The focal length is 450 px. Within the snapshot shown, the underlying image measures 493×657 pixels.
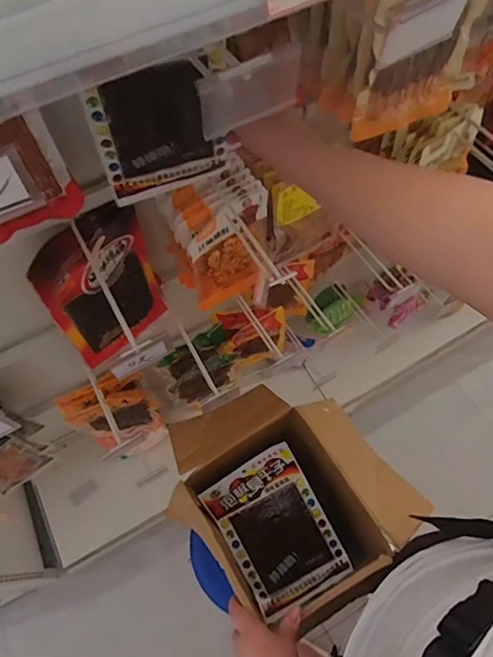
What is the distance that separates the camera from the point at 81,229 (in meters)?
0.69

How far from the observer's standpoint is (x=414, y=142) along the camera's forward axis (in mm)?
785

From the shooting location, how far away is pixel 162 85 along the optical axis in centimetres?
51.1

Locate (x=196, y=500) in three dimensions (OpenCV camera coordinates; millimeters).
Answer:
(-83, 285, 752)

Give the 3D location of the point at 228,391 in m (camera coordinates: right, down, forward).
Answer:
(-0.033, 0.118, 0.846)

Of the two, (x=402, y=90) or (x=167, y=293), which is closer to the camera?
(x=402, y=90)

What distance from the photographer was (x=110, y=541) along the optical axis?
1360mm

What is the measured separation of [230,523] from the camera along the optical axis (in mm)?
780

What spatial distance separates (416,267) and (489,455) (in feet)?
4.87

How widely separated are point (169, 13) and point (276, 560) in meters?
0.78

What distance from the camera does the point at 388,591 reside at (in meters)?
0.48

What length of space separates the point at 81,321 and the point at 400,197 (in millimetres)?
586

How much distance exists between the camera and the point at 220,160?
0.65m

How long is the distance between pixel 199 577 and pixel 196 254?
26.92 inches

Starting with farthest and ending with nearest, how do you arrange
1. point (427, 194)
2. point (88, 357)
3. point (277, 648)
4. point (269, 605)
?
1. point (88, 357)
2. point (269, 605)
3. point (277, 648)
4. point (427, 194)

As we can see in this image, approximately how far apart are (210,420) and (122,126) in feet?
1.53

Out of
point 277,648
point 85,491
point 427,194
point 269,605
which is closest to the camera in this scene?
point 427,194

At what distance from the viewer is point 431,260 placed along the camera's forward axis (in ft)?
1.35

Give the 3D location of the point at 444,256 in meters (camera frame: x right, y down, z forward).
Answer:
(0.176, -0.064, 0.402)

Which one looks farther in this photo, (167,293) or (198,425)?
(167,293)

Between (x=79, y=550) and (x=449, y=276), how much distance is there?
1.34m

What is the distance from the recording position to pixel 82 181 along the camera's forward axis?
636mm

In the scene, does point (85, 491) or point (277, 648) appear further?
point (85, 491)
